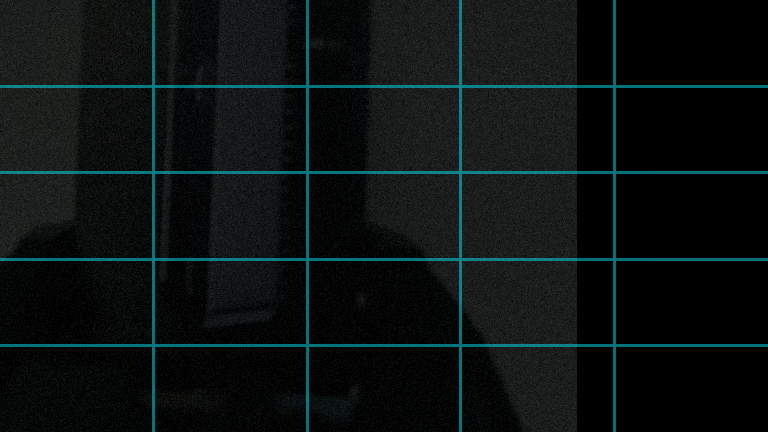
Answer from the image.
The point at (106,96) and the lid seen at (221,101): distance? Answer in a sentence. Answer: In the real scene, the point at (106,96) and the lid seen at (221,101) are separated by 2.2 centimeters, point to point.
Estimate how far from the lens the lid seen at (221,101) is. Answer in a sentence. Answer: The depth at the lid seen at (221,101) is 9.8 centimeters.
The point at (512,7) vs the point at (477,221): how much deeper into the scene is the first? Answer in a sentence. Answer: Compared with the point at (477,221), the point at (512,7) is farther from the lens by 3.7 centimeters.
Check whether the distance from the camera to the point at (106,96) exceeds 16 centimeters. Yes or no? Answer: no
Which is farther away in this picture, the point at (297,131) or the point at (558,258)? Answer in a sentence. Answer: In this photo, of the point at (297,131) and the point at (558,258), the more distant one is the point at (558,258).
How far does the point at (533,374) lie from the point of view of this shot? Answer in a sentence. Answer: In camera coordinates, the point at (533,374) has a depth of 14.3 centimeters.
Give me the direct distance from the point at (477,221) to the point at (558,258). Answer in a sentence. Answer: The distance from the point at (477,221) to the point at (558,258) is 2.6 centimeters.
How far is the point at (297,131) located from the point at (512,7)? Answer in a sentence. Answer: The distance from the point at (297,131) to the point at (512,7) is 12.7 centimeters.
